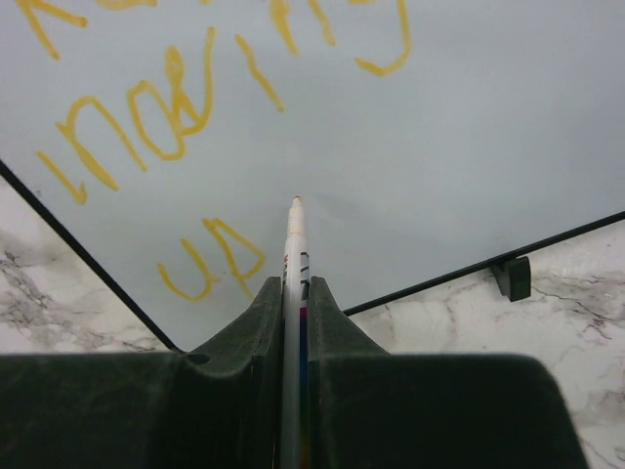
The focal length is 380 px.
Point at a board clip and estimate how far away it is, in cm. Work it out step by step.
Location: (513, 277)
Edges: (498, 285), (530, 274)
Apparent span = sqrt((530 - 498)^2 + (285 - 274)^2) = 34 px
Physical span: about 2.1 cm
Depth = focal length * physical span / apparent span = 380 * 2.1 / 34 = 23.5 cm
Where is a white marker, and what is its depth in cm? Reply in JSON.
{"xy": [292, 264], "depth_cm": 14.5}
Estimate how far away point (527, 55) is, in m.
0.17
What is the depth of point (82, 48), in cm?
16.0
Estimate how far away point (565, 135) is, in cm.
19.5
